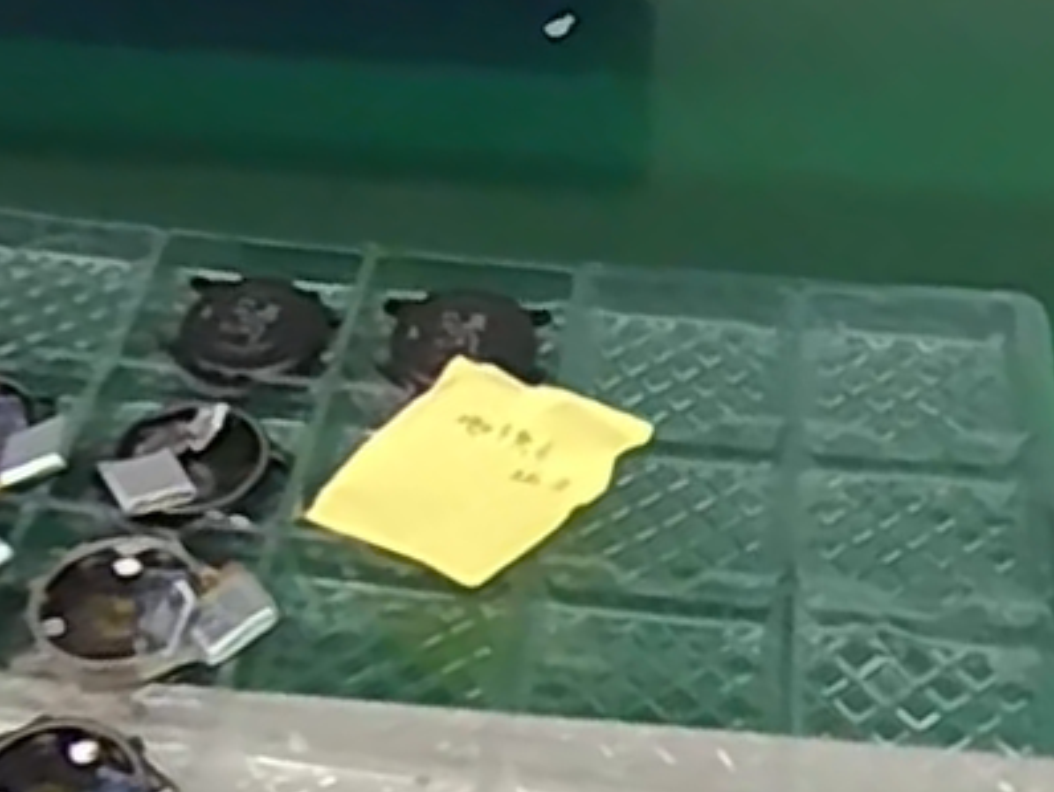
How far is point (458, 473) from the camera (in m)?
0.457
